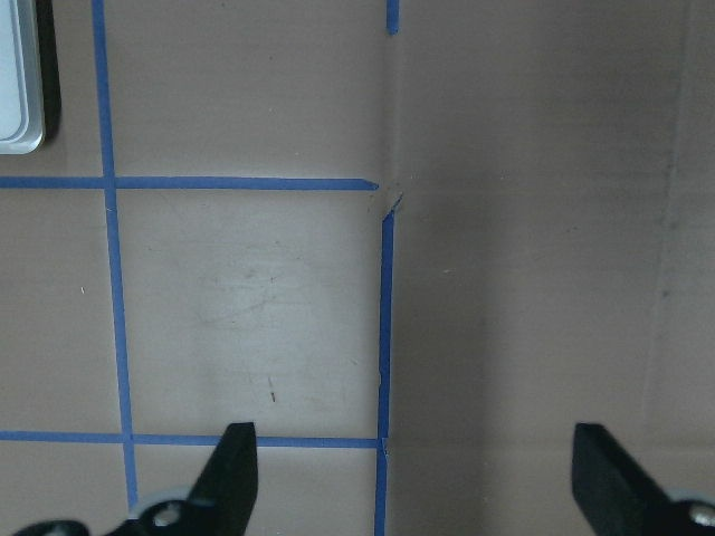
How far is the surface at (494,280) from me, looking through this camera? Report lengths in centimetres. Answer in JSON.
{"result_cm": 45.4}
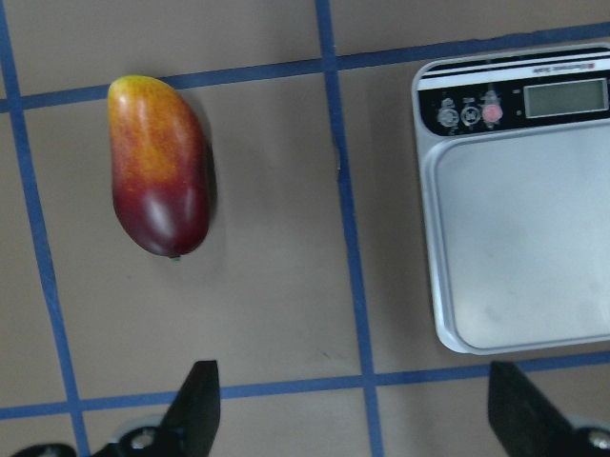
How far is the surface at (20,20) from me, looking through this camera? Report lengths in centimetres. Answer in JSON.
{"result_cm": 32.4}
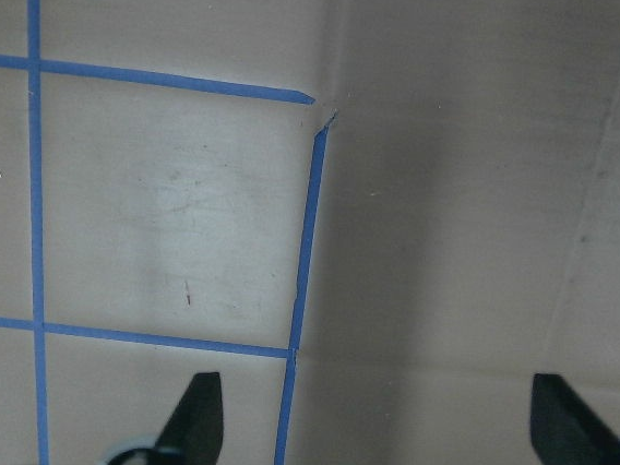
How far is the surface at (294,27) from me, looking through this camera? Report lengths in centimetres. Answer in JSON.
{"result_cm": 39.9}
